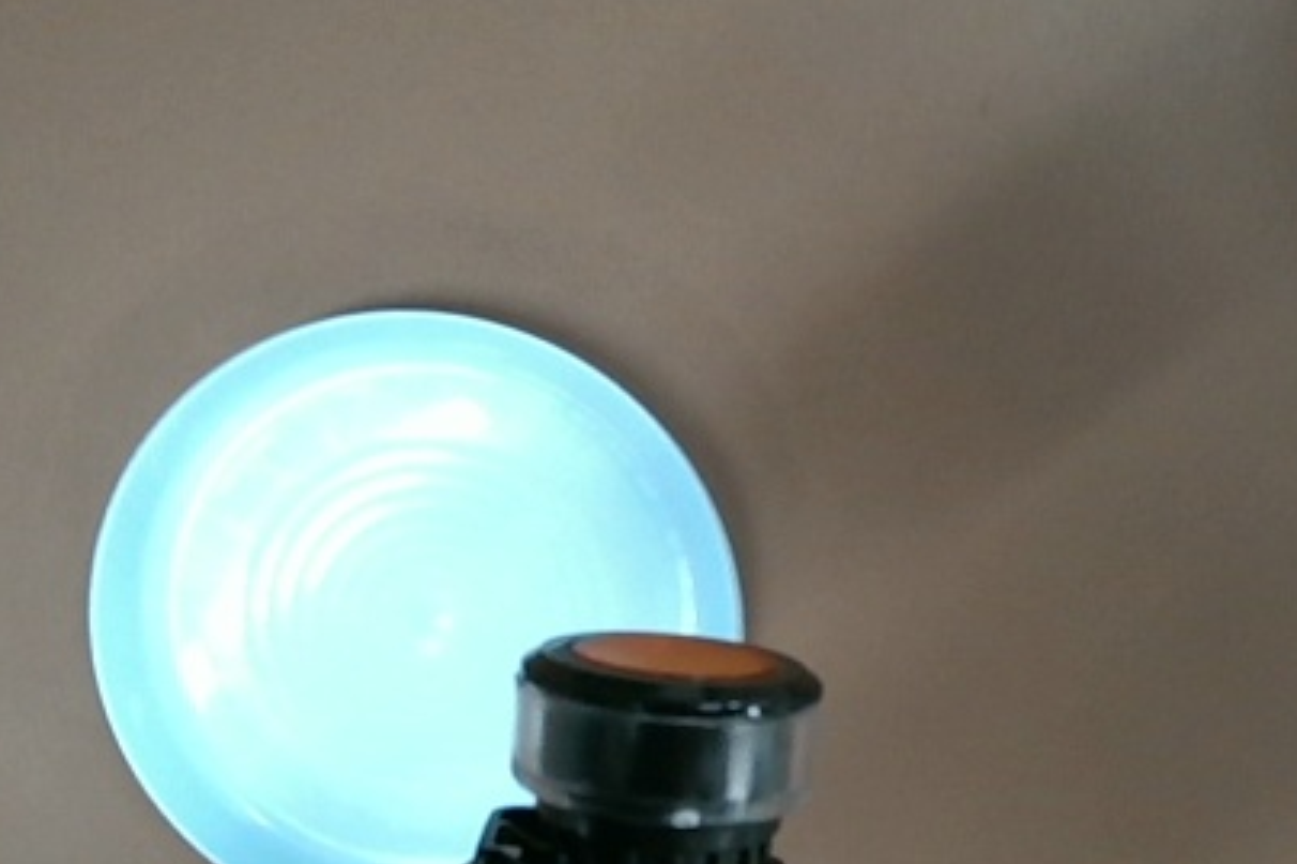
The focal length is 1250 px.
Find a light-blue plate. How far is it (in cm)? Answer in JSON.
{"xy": [383, 502], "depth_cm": 36.0}
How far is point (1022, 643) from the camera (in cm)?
38.9
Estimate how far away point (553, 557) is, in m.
0.365
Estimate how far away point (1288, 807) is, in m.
0.405
